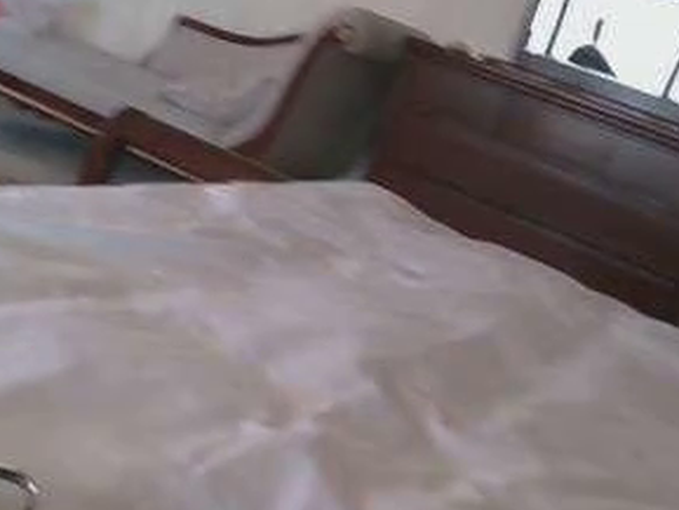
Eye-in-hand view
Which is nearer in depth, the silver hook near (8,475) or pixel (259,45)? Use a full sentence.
Depth-wise, of the silver hook near (8,475) and pixel (259,45), the nearer is the silver hook near (8,475).
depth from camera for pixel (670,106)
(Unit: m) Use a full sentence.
The camera sees pixel (670,106) at a depth of 3.156 meters.
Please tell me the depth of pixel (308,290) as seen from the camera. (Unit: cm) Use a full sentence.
The depth of pixel (308,290) is 93.7 centimeters.
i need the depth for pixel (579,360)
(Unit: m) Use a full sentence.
The depth of pixel (579,360) is 1.027 meters.
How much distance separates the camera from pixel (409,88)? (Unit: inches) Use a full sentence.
Pixel (409,88) is at a depth of 121.2 inches.
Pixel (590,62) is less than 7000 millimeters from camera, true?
yes
